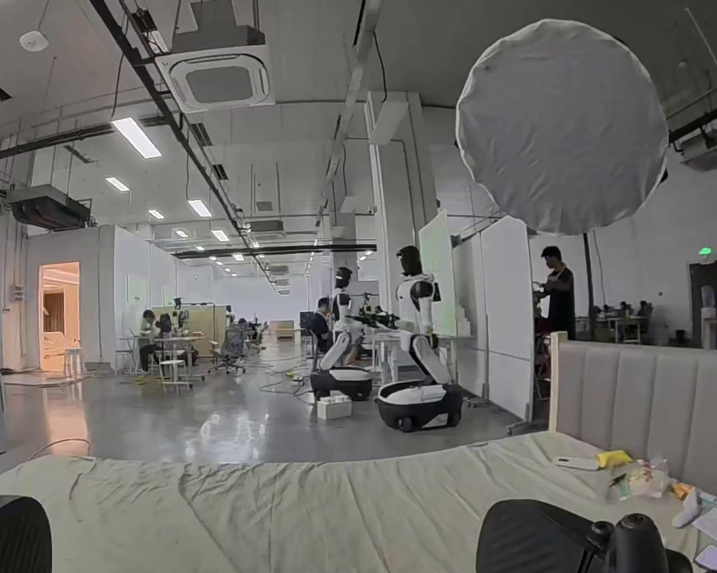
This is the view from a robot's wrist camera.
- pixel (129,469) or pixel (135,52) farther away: pixel (135,52)
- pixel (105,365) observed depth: 6.01 metres
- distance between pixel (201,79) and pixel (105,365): 5.70 metres
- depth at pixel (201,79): 3.09 metres
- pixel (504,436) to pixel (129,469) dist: 2.66 metres
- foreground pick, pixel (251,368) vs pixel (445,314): pixel (445,314)
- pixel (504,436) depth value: 2.74 metres
